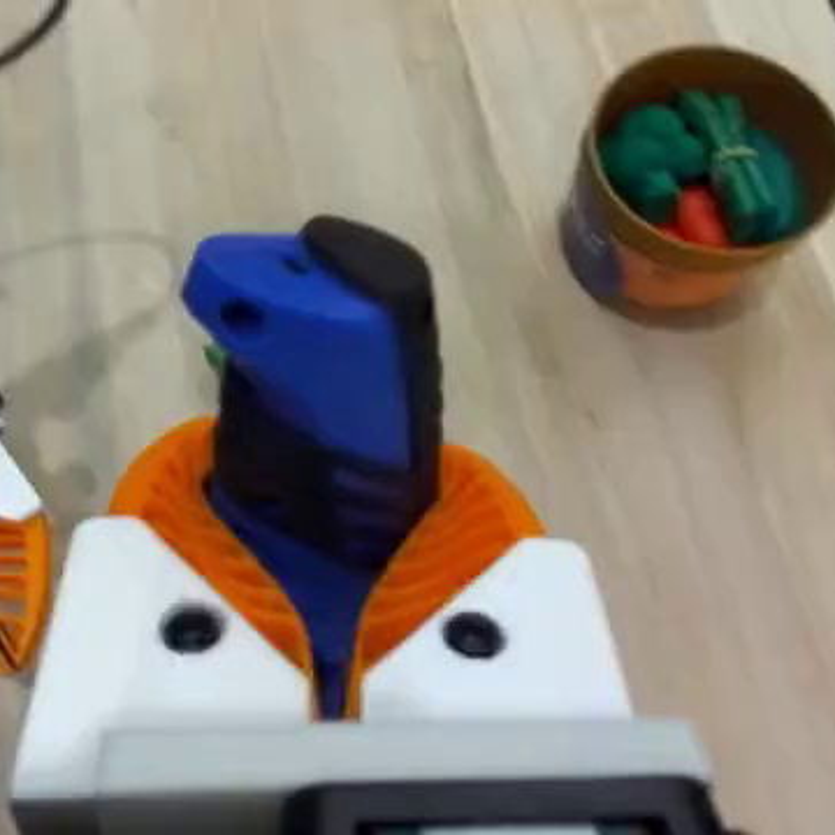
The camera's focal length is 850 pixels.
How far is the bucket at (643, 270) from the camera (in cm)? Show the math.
Real span ≈ 14.7 cm
Edge pixels: (671, 306), (743, 54)
Span in pixels = √((743 - 671)² + (306 - 54)²) = 262 px
Depth = focal length × real span / span in pixels = 850 × 14.7 / 262 = 47.7 cm
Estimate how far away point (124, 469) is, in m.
0.502
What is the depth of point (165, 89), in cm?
59.4
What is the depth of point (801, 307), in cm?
53.1
